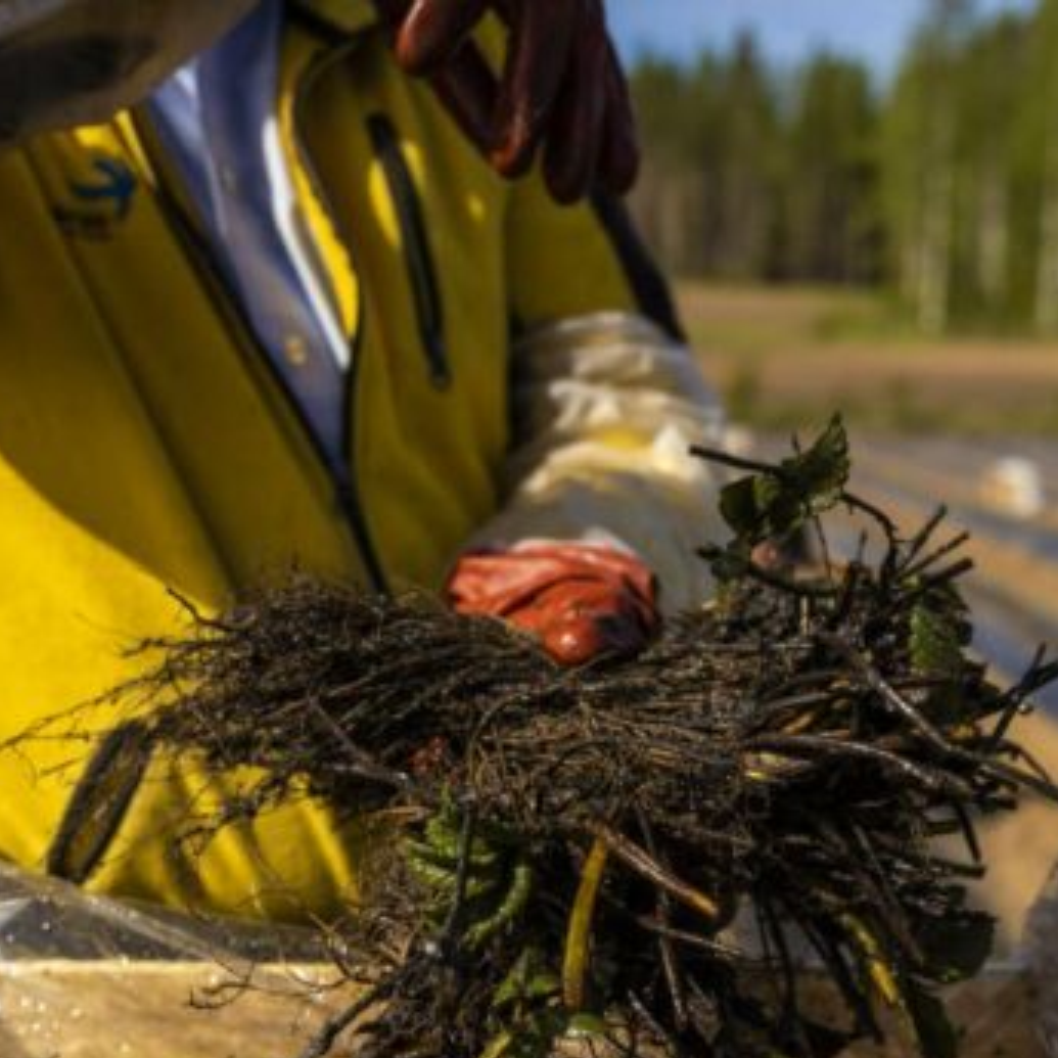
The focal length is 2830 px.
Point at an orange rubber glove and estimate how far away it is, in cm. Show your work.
Pixel: (562, 596)
Opposite edges: (449, 575), (660, 617)
Size in pixels = √((660 − 449)² + (617 − 575)²) = 215 px
Physical size ≈ 11.0 cm
Distance = focal length × physical size / size in pixels = 2830 × 11.0 / 215 = 144.8 cm
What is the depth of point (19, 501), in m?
1.524
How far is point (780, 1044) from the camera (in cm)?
131.7
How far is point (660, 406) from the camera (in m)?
1.750
